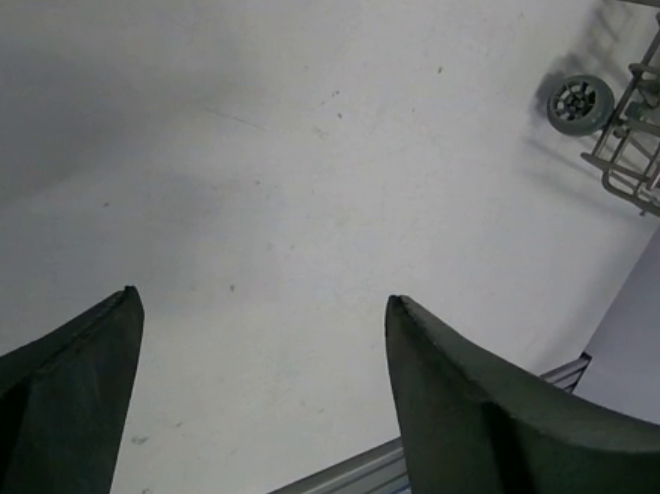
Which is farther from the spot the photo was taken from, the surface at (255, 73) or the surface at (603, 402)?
The surface at (603, 402).
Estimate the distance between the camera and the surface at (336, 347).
Approx. 13.7 inches.
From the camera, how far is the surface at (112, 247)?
Approx. 7.9 inches.
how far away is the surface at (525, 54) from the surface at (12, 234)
Approx. 10.9 inches.
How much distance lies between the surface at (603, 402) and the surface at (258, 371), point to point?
Approx. 28.6 inches.
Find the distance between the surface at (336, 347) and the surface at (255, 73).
Approx. 7.4 inches.
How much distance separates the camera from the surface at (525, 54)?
Approx. 13.0 inches.
